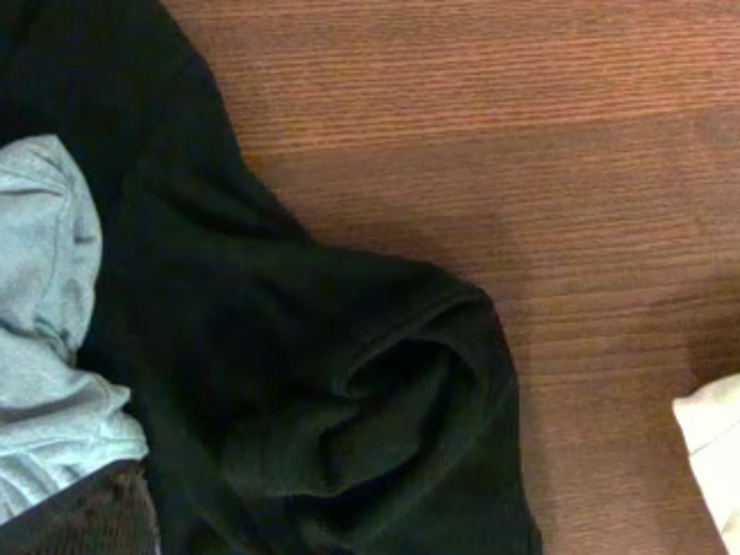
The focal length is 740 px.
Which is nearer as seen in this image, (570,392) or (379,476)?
(379,476)

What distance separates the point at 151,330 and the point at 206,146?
7.0cm

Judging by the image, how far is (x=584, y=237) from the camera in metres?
0.287

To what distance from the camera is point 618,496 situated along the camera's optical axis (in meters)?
0.289

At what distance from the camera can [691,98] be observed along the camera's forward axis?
28.1 centimetres

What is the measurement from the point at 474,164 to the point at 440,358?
0.265 ft

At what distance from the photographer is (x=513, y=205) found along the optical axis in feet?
0.951

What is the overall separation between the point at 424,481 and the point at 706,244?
0.476 ft

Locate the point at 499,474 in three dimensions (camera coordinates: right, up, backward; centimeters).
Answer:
(4.8, -7.2, -27.1)

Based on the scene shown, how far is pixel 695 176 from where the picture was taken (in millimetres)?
282

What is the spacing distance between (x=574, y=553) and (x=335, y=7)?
23.7cm

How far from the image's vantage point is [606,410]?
28.8 centimetres

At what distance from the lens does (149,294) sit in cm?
28.6

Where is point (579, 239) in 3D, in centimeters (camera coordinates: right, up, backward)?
(8.4, 1.5, -28.8)

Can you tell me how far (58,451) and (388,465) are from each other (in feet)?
0.358

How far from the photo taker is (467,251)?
0.959 ft

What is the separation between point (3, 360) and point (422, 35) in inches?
7.36

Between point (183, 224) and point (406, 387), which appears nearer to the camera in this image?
point (406, 387)

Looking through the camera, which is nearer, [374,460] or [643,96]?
[374,460]

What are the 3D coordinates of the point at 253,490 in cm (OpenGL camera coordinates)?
(-3.8, -7.2, -26.7)

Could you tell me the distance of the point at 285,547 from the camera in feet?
0.916
